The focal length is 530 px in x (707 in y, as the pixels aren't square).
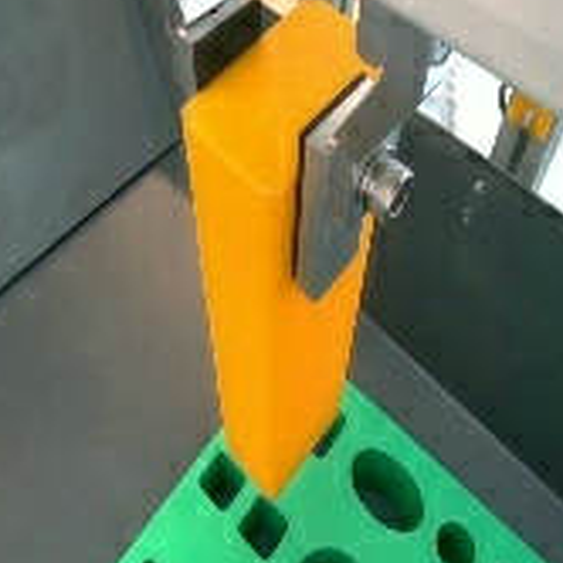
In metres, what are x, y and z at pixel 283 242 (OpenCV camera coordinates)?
(0.000, -0.007, 0.134)

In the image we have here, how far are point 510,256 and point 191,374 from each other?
268mm

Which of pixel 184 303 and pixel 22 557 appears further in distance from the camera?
pixel 184 303

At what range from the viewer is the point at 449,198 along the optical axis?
0.424 metres

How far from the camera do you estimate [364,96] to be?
12.4cm

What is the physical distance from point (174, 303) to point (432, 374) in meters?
0.243

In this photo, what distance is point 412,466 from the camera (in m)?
0.385

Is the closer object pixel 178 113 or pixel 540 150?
pixel 540 150

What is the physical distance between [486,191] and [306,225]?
12.28 inches

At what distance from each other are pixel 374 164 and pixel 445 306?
0.348 meters

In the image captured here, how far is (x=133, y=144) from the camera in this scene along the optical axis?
579mm

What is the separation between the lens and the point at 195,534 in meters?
0.352

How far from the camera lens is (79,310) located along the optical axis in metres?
0.496

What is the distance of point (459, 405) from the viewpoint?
0.468 meters

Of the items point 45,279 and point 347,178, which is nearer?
point 347,178

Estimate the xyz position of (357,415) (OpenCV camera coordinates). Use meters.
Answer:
(0.057, 0.076, 0.402)

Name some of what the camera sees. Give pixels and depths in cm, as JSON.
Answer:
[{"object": "block", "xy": [276, 300], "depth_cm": 14.7}]

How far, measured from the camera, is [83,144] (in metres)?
0.547
